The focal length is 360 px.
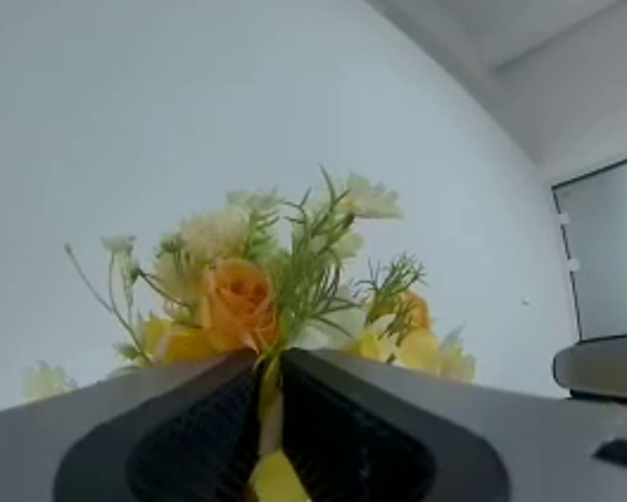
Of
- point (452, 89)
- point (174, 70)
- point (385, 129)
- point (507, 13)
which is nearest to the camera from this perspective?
point (174, 70)

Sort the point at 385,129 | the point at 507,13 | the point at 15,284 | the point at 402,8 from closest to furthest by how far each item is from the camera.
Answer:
the point at 15,284 → the point at 385,129 → the point at 402,8 → the point at 507,13

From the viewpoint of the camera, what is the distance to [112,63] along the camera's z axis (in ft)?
1.828

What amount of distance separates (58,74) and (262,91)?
18.68 inches

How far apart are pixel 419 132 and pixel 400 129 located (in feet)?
0.453

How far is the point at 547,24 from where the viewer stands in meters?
2.284

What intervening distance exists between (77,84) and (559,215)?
9.932 feet

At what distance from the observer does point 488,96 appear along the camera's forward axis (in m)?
2.593

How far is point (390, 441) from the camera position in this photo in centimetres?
7.4

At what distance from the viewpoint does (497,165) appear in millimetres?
1837

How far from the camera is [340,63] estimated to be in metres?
1.064

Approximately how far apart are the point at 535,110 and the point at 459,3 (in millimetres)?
1080

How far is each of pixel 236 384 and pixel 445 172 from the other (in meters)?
1.416

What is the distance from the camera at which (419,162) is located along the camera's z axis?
1.239 metres

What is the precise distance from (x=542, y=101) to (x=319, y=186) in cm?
271.7

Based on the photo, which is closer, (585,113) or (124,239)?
(124,239)

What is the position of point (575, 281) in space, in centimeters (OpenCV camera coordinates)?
(185.1, 29.1, 236.2)

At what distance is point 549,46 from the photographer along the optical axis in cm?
250.1

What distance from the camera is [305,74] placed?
0.928 meters

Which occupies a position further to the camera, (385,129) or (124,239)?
(385,129)

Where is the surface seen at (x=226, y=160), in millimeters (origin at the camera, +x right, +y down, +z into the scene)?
(-178, -183, 705)

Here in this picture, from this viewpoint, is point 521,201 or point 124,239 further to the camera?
point 521,201

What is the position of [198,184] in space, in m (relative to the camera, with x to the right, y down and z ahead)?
(-0.219, -0.123, 0.652)
